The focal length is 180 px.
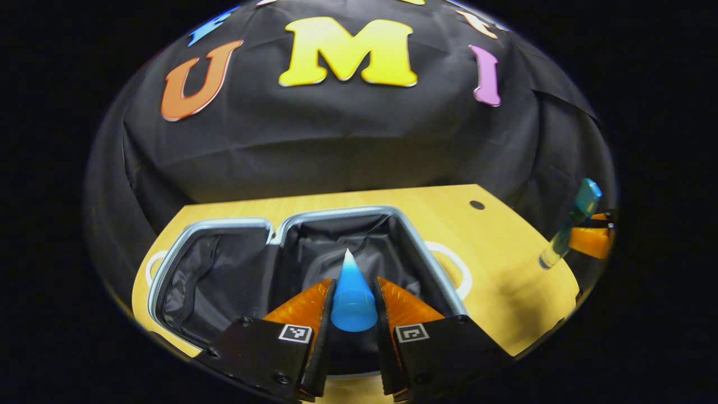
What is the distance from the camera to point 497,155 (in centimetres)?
49.4

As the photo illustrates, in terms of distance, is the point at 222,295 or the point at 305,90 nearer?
the point at 222,295

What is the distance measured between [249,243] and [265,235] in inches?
1.30

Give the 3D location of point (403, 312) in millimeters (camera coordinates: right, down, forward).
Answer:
(27, 73, 84)

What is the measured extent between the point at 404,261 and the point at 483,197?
44.4cm

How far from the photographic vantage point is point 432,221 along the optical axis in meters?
0.396

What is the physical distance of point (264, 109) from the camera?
11.76 inches

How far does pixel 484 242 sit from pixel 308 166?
46.8 centimetres

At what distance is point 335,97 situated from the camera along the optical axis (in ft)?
1.038

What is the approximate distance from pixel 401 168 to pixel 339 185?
17.4cm

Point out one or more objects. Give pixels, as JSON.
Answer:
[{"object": "white handle", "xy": [457, 269]}, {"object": "bottle", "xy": [569, 224]}, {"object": "light wooden table", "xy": [505, 264]}]

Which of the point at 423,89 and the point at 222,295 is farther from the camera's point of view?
the point at 423,89

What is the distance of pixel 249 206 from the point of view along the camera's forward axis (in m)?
0.418

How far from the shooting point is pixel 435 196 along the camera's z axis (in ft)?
1.573

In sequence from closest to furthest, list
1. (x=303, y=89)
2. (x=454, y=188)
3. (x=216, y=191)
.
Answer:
(x=303, y=89)
(x=216, y=191)
(x=454, y=188)

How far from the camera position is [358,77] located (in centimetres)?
29.5

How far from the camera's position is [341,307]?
0.091 m

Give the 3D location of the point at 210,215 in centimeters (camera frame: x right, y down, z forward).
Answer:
(-42.5, 3.8, 38.0)
